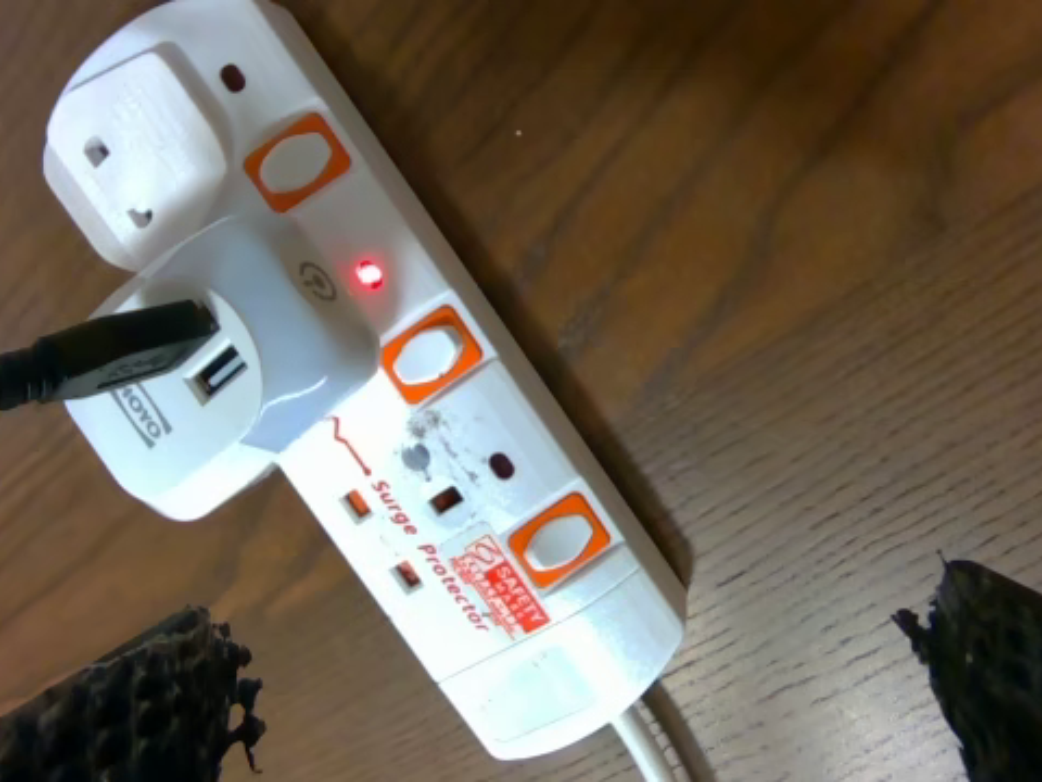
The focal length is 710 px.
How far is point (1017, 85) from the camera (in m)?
0.143
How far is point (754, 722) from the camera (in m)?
0.192
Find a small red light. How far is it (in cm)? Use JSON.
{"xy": [367, 270], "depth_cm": 16.3}
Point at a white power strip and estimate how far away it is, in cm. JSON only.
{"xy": [363, 383], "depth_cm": 15.2}
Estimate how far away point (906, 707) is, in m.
0.179
